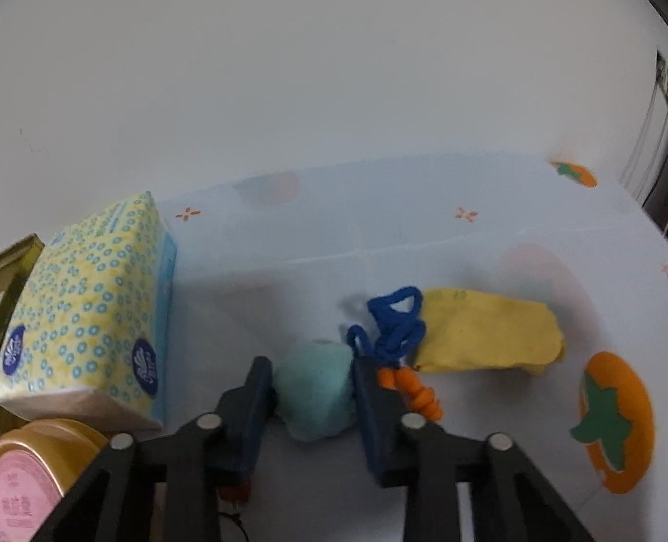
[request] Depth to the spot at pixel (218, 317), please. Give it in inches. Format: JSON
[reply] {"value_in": 5.7}
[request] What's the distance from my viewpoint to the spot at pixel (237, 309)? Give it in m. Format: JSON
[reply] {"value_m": 0.148}
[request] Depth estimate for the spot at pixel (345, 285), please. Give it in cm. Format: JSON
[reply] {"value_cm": 15.7}
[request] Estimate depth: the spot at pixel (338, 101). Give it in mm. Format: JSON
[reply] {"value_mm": 211}
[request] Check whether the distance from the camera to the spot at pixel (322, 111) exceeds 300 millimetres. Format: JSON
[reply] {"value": false}
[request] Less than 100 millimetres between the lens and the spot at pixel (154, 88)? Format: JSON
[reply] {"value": false}
